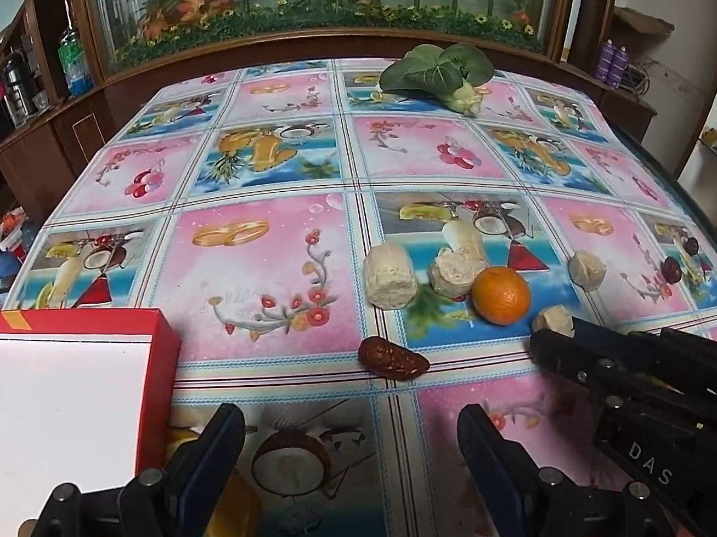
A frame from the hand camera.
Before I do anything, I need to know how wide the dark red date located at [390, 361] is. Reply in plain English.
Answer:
To fit around the dark red date located at [390, 361], the fingers should spread 1.5 cm.
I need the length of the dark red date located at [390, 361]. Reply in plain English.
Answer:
The physical length of the dark red date located at [390, 361] comes to roughly 3.0 cm.
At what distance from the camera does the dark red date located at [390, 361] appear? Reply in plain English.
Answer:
Measured from the camera, the dark red date located at [390, 361] is 14.5 cm away.
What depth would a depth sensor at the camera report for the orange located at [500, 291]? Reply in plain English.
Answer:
The estimated depth of the orange located at [500, 291] from the camera is 15.3 cm.
